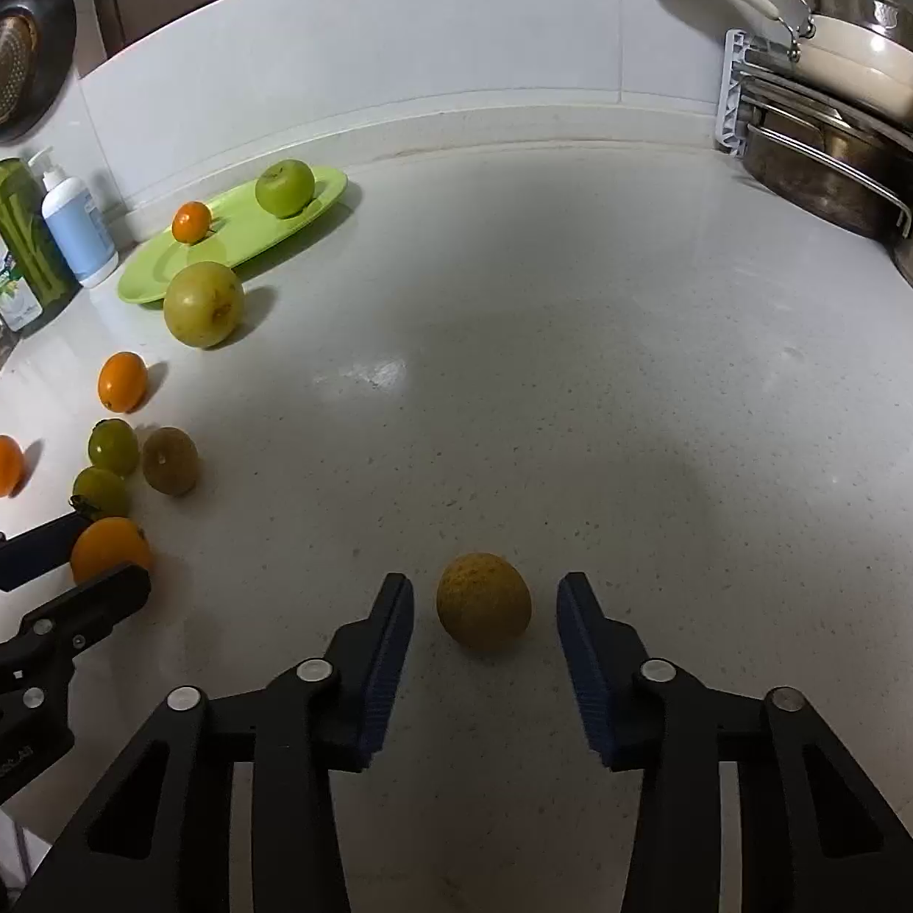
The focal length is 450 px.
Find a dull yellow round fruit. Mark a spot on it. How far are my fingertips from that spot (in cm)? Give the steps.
Where the fingertips would meet: pixel (488, 587), depth: about 12.9 cm
Dull yellow round fruit: pixel (482, 610), depth: about 11.1 cm
Forward = object depth - fingertip depth = 11.1 - 12.9 = -1.8 cm
Right of the fingertips: about -0.1 cm
Down from the fingertips: about 0.1 cm
Total distance = sqrt(forward^2 + right^2 + down^2) = sqrt((-1.8)^2 + (-0.1)^2 + 0.1^2) = 1.8 cm
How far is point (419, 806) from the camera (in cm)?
10.0
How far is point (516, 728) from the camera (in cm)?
11.2
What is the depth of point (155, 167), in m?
0.330
